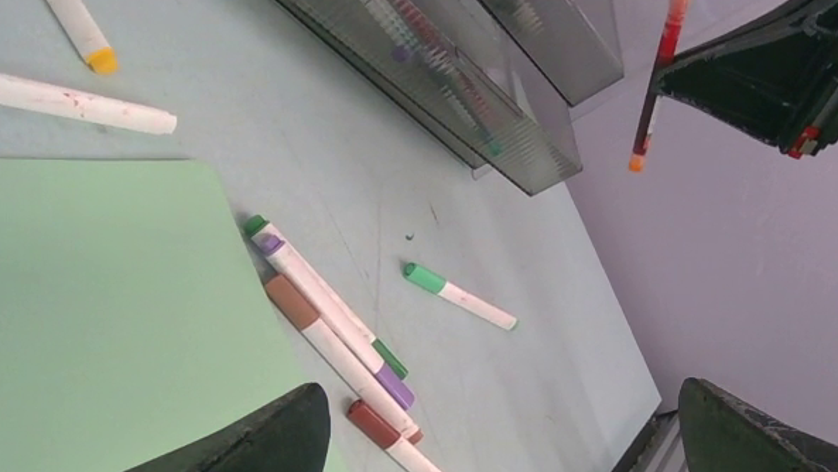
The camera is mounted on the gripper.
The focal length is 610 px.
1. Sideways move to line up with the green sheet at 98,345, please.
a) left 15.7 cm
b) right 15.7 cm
a) left 15.7 cm
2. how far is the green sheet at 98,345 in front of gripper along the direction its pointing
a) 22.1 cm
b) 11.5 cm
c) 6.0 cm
c) 6.0 cm
